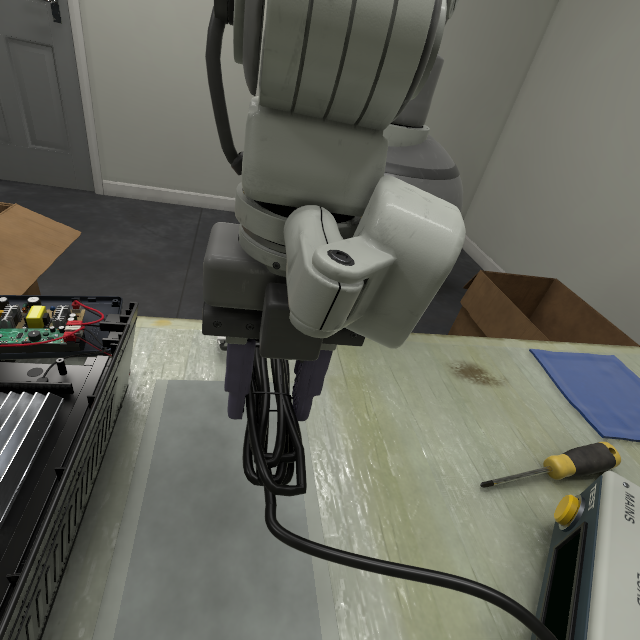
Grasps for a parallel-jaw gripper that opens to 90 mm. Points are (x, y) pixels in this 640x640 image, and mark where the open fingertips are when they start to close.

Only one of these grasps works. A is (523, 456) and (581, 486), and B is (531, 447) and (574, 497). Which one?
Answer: B

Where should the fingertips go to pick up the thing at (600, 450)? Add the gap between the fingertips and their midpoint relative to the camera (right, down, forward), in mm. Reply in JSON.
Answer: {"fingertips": [[533, 455], [561, 490]], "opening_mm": 47, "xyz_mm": [273, 183, 460]}

